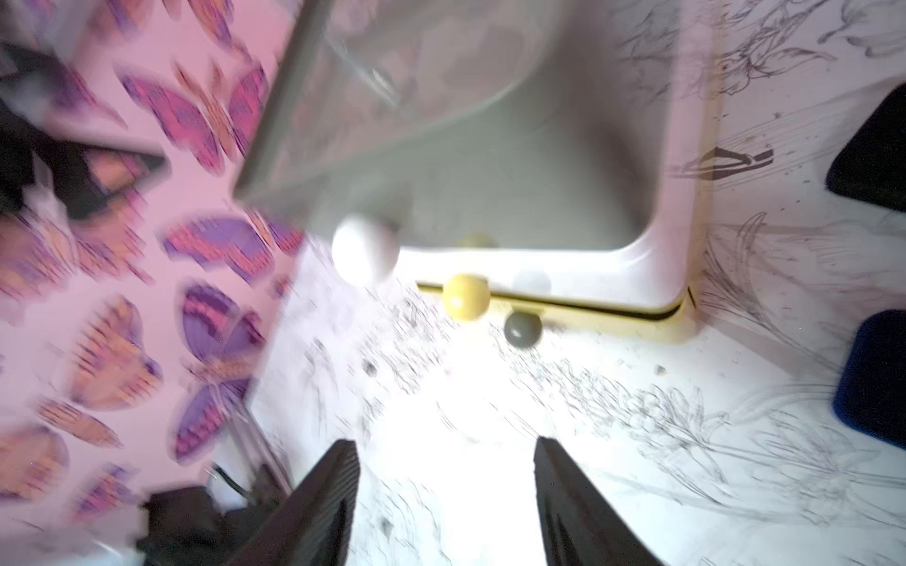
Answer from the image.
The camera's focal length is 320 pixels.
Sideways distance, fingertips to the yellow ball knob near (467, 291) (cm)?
right: 1.1 cm
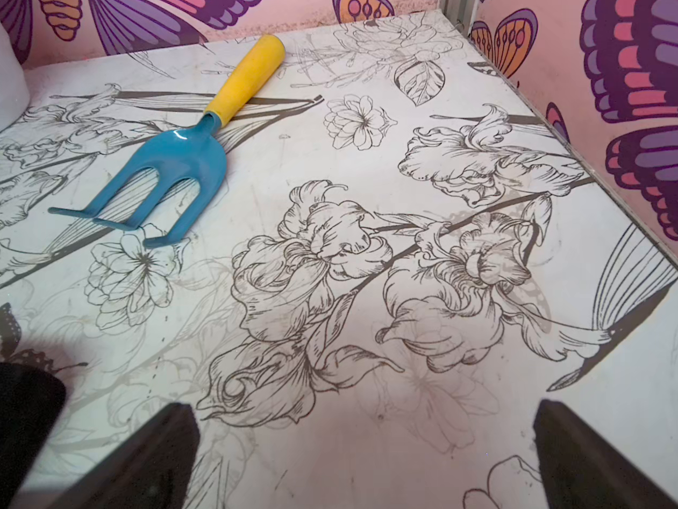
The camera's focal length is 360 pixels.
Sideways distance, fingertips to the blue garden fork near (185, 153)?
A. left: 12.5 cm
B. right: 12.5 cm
A
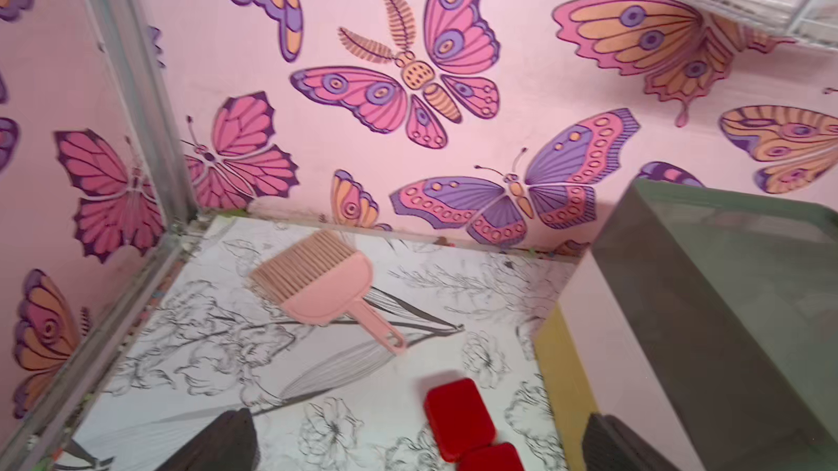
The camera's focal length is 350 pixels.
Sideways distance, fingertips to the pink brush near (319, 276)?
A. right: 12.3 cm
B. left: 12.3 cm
B
